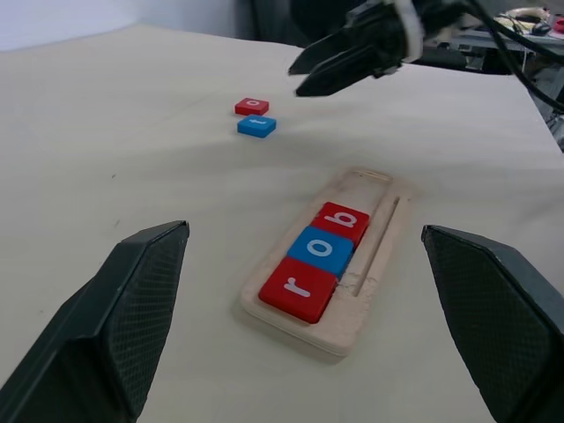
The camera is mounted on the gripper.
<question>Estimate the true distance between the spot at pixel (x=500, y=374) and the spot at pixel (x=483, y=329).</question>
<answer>0.9 centimetres</answer>
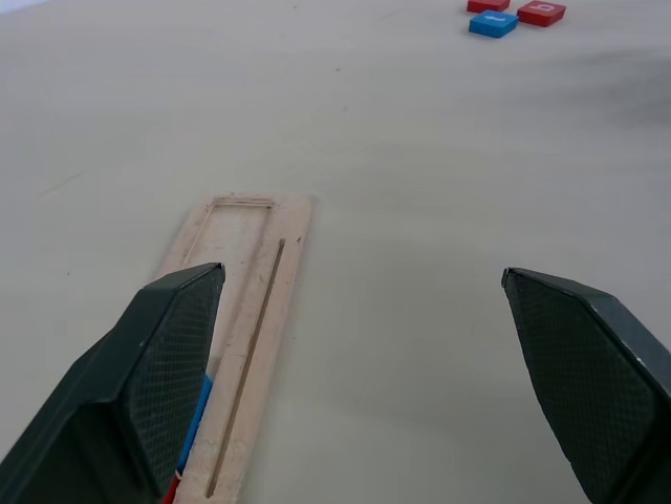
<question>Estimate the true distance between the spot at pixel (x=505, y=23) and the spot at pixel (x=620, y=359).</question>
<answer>36.2 centimetres</answer>
